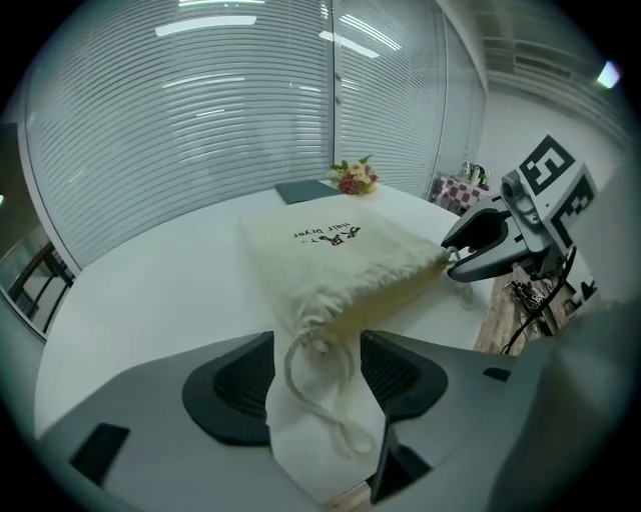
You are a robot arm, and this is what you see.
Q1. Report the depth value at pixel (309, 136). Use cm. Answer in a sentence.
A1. The camera is 46.2 centimetres from pixel (309, 136).

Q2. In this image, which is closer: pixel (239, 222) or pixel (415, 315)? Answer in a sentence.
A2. Pixel (415, 315) is closest.

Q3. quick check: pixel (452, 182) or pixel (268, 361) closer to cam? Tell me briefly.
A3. Should be pixel (268, 361).

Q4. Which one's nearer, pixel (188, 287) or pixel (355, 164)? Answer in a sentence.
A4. Pixel (188, 287) is closer to the camera.

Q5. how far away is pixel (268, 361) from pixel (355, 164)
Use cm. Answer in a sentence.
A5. That's roughly 48.3 centimetres.

